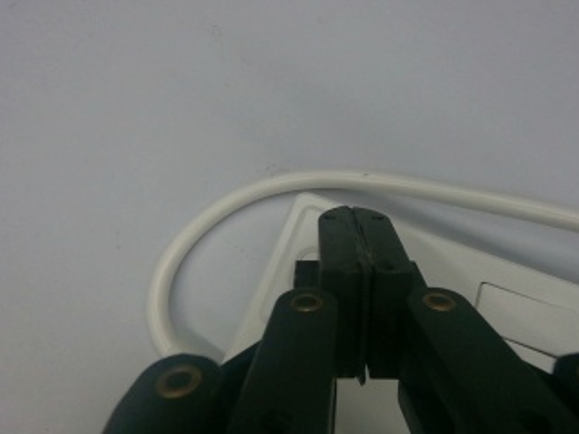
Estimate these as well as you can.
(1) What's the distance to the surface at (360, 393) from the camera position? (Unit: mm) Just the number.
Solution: 101
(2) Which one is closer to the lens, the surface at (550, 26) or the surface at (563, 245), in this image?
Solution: surface at (563, 245)
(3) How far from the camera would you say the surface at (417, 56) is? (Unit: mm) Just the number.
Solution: 170
